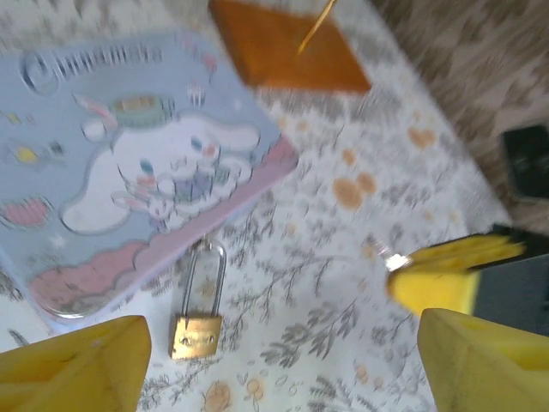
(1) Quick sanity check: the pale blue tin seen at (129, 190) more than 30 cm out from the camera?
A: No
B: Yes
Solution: A
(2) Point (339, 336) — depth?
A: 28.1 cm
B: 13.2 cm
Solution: A
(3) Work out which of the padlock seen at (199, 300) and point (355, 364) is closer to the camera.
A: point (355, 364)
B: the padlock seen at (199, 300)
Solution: B
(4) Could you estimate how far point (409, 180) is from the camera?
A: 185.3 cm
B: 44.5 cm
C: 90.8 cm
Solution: B
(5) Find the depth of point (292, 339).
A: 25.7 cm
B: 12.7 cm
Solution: A
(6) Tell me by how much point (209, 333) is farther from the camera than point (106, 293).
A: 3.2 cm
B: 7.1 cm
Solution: B
